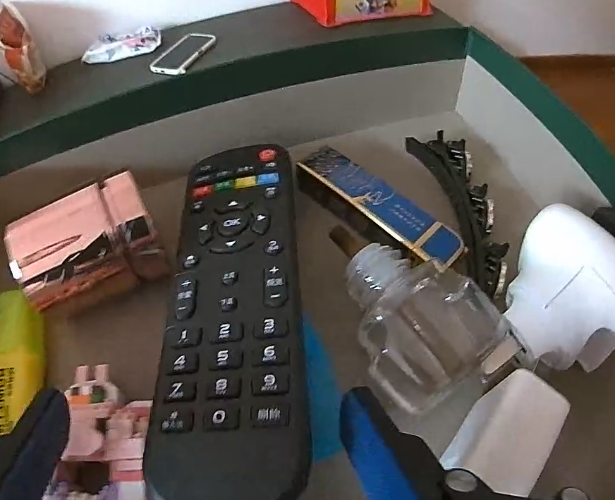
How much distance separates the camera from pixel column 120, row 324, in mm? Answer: 155 millimeters
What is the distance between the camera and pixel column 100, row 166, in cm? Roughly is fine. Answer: 18 centimeters
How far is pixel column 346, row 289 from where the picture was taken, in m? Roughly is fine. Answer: 0.17 meters
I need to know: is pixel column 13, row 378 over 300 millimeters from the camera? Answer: Nope
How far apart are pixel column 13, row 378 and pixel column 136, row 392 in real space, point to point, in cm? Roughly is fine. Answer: 5 centimeters
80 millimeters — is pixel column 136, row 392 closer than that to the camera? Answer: Nope
